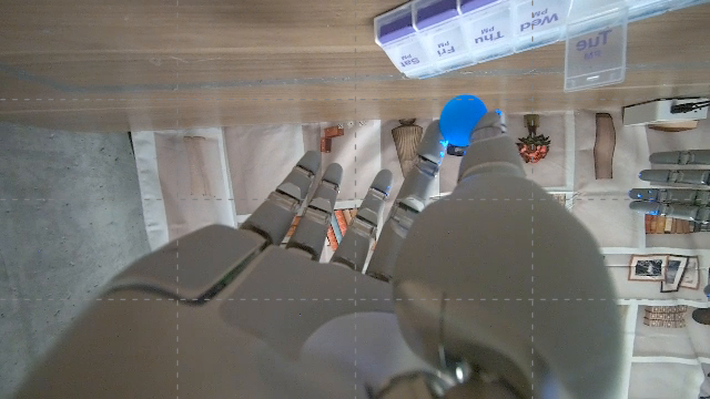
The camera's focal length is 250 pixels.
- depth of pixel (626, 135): 64.4 centimetres
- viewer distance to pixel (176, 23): 18.9 centimetres
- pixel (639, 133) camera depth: 64.8 centimetres
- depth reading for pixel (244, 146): 58.0 centimetres
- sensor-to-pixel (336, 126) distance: 58.4 centimetres
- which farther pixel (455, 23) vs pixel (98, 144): Pixel (98, 144)
